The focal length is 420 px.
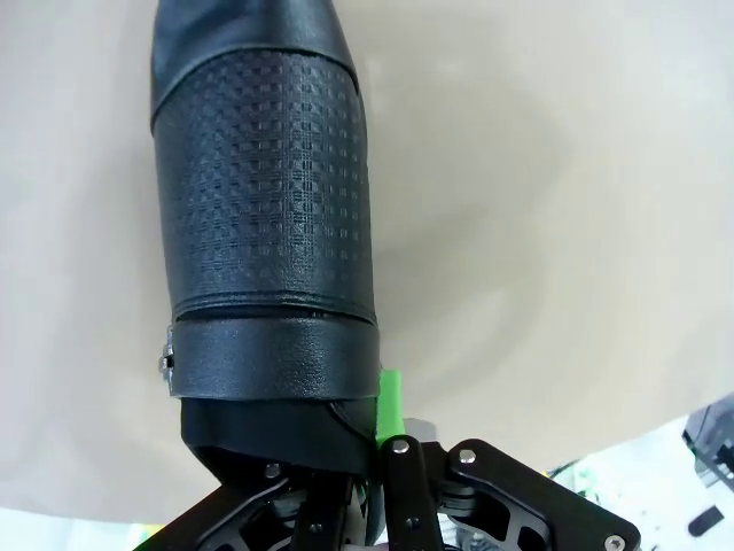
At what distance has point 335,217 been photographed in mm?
106

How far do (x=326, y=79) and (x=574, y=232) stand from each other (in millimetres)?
164

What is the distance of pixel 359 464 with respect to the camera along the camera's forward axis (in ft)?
0.335

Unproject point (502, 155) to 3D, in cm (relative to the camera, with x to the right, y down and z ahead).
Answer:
(6.5, -6.1, 18.8)

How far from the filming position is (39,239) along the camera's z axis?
0.617 ft

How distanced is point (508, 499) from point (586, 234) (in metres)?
0.173

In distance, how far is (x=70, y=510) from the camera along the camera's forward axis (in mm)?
309

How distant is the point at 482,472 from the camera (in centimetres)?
9.2

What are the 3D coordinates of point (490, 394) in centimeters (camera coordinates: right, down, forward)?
(7.9, 7.3, 25.5)

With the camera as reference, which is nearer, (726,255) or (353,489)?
(353,489)

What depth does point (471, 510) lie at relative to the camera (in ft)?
0.304

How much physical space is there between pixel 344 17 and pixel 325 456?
16.8cm

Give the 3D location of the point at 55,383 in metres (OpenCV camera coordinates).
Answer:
(-0.226, 0.074, 0.234)

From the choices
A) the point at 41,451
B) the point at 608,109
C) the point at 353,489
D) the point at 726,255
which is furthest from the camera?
the point at 41,451

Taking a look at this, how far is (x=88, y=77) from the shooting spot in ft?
0.506

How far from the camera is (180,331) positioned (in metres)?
0.101

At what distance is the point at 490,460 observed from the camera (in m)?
0.096

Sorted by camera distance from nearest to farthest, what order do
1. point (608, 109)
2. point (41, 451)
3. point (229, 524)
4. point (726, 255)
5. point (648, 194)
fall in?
point (229, 524), point (608, 109), point (648, 194), point (726, 255), point (41, 451)

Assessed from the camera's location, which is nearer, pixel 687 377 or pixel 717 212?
pixel 717 212

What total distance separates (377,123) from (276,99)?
88 mm

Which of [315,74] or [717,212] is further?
[717,212]

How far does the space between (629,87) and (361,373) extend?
0.199m

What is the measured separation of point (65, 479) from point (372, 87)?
0.408m
